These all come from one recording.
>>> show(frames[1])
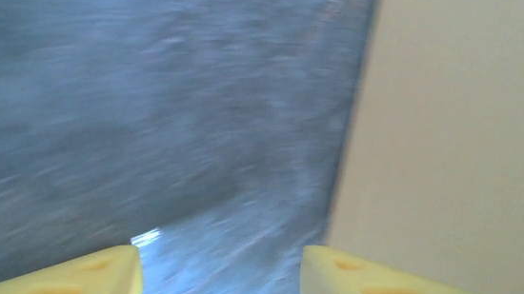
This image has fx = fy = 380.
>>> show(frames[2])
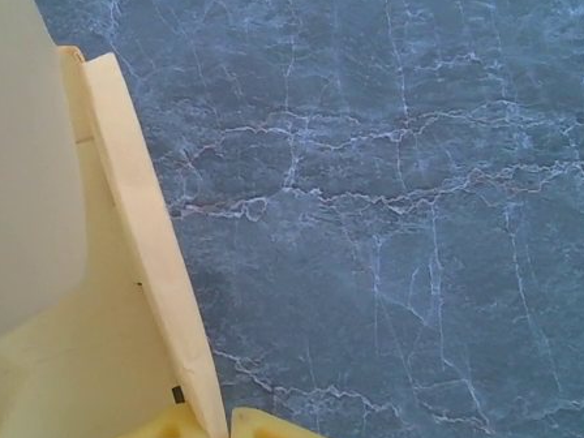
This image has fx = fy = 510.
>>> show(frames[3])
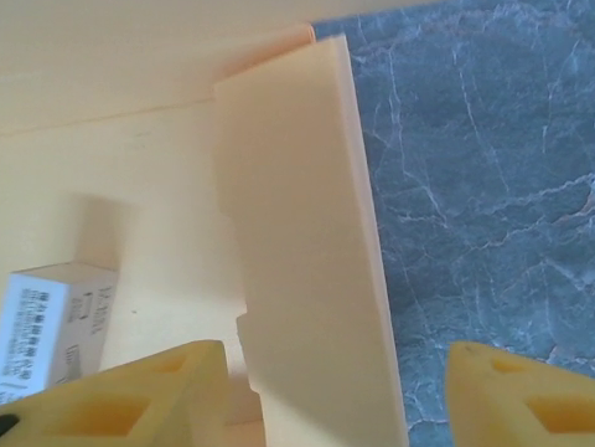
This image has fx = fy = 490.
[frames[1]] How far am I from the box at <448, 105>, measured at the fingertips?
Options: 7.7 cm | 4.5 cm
7.7 cm
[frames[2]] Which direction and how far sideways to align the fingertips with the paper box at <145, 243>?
left: 1.6 cm
